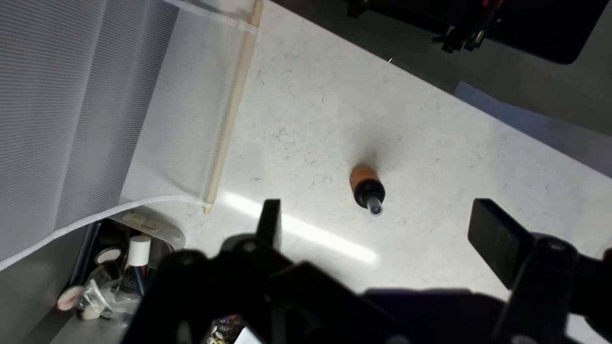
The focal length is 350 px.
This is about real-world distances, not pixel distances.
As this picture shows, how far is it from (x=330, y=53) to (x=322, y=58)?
1.4 centimetres

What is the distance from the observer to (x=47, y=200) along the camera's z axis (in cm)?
34.8

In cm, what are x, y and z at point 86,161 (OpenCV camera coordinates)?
(-26.0, -1.3, 41.0)

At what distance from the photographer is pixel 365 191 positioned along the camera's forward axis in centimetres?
51.6

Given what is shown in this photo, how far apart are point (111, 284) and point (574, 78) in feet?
5.570

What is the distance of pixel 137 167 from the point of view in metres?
0.598

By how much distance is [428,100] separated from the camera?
0.555 meters

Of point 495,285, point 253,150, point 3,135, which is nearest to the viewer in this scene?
point 3,135

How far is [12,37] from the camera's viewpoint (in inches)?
9.48

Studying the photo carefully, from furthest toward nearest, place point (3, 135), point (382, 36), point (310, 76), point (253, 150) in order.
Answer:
point (382, 36) > point (253, 150) > point (310, 76) > point (3, 135)

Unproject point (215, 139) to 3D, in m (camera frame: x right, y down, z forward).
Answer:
(-0.155, -0.055, 0.582)

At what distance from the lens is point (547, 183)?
607mm

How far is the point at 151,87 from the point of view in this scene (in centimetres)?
54.4

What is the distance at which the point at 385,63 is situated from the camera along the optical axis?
0.536 meters

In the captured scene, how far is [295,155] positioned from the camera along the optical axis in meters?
0.591

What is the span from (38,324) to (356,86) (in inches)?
25.61

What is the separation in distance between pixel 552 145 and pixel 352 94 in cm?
36.2

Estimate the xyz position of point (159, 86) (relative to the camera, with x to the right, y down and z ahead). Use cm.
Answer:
(-23.5, -13.6, 55.3)

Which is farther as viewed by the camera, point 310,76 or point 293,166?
point 293,166

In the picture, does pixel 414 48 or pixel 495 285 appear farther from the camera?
pixel 414 48

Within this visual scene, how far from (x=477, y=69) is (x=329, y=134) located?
3.530 ft

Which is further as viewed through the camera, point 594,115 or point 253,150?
point 594,115

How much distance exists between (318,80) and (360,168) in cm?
15.8
